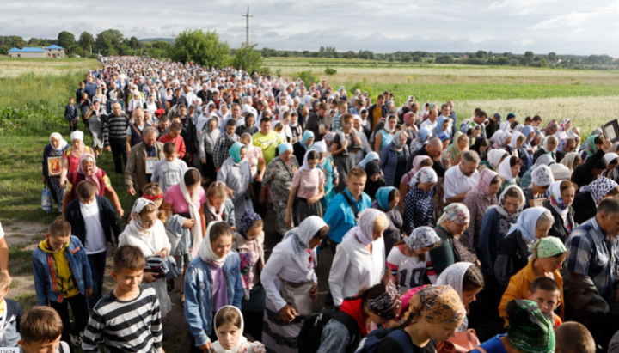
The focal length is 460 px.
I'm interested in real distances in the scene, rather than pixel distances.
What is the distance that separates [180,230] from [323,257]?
2658 mm

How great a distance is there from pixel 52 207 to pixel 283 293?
6851mm

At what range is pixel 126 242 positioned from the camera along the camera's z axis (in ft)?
14.6

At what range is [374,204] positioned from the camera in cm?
543

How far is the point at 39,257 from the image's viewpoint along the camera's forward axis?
163 inches

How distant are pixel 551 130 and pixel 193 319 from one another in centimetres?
968

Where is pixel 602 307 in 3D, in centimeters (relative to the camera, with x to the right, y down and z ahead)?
(249, 112, 391)

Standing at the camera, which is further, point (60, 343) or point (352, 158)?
point (352, 158)

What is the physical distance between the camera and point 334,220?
5285 mm

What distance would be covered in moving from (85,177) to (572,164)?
7.17 metres

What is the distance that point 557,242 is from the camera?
3.65 metres

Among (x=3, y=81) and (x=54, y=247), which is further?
(x=3, y=81)

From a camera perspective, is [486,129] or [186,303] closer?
[186,303]

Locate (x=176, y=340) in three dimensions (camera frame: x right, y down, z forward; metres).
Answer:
(-1.42, 1.76, 4.94)

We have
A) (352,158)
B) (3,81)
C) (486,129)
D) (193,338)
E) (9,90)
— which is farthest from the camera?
(3,81)

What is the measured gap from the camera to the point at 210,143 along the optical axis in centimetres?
935

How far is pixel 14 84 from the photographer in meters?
29.0

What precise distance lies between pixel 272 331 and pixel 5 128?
19149 mm

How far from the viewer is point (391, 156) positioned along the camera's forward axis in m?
7.75

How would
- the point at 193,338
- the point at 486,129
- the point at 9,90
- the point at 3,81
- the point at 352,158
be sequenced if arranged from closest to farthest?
1. the point at 193,338
2. the point at 352,158
3. the point at 486,129
4. the point at 9,90
5. the point at 3,81

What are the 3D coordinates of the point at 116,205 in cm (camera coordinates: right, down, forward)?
(-260, 39, 621)

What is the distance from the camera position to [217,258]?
3.85 m

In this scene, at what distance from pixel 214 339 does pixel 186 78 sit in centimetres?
1844
